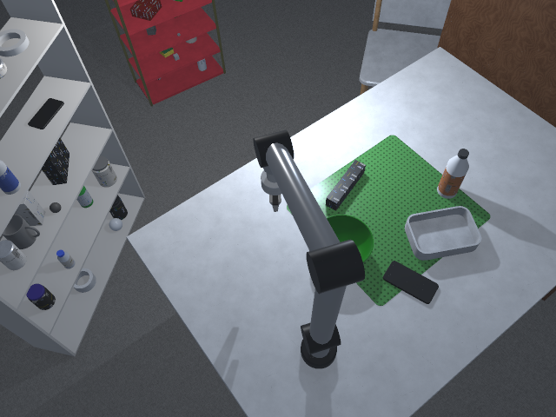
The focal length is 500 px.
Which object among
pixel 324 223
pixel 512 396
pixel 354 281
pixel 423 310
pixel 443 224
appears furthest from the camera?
pixel 512 396

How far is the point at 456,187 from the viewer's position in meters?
1.566

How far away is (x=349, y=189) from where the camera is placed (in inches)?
63.91

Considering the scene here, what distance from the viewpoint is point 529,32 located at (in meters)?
1.649

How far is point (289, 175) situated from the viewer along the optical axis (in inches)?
41.48

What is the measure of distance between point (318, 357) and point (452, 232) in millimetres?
585

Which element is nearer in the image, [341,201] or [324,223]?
[324,223]

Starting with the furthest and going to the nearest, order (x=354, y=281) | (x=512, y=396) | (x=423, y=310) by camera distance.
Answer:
(x=512, y=396)
(x=423, y=310)
(x=354, y=281)

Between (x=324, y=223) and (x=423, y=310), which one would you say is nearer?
(x=324, y=223)

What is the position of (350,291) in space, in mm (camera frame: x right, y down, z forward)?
(212, 243, 1460)

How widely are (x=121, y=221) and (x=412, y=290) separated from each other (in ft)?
5.418

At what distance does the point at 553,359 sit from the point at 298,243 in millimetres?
1418

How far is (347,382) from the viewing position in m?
1.323

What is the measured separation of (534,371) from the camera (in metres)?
2.159

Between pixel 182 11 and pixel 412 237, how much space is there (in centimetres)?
191.0

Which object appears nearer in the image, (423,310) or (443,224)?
(423,310)

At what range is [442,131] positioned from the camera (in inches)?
69.72

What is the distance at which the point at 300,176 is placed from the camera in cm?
105.4

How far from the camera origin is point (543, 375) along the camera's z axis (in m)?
2.148

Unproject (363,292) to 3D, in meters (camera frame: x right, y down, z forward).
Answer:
(0.250, 0.245, 1.457)

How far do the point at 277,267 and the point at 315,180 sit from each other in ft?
1.128

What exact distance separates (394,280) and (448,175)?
368 mm

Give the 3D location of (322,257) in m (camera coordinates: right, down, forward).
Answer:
(0.075, 0.082, 0.838)
